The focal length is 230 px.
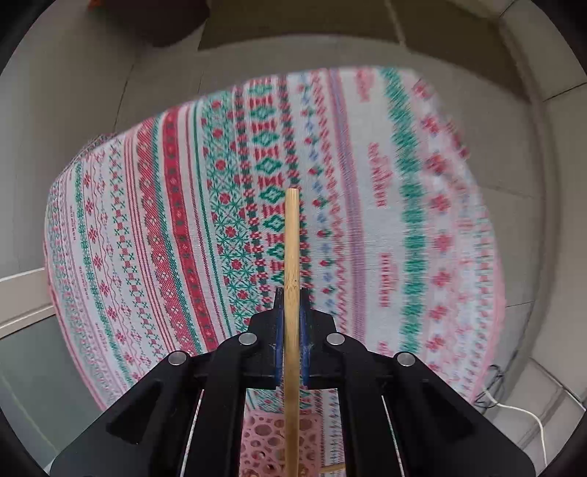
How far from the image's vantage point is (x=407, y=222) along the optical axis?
12.3 cm

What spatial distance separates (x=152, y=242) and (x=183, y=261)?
0.093 feet

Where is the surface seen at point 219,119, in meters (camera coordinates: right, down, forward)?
(-0.044, -0.071, 0.114)

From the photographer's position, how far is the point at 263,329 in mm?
85

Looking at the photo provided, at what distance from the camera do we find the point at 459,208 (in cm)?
12.1

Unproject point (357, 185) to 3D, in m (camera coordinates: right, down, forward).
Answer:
(0.035, -0.030, 0.120)

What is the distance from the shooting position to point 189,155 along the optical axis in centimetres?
12.0

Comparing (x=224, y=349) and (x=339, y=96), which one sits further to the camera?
(x=339, y=96)

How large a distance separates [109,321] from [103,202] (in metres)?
0.12

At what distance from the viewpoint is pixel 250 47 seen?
1.000 ft

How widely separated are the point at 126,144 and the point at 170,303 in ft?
0.41

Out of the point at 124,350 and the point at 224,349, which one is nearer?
the point at 224,349

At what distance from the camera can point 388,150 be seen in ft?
0.38

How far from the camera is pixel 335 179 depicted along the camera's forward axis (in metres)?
0.12

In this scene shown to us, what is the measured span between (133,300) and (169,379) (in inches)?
5.24

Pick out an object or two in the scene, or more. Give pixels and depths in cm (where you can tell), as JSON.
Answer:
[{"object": "bamboo chopstick", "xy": [292, 239], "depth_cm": 10.5}, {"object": "patterned tablecloth", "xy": [165, 220], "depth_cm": 13.1}, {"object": "pink perforated holder", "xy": [264, 444]}]

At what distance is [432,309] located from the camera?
130 mm

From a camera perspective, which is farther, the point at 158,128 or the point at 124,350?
the point at 124,350
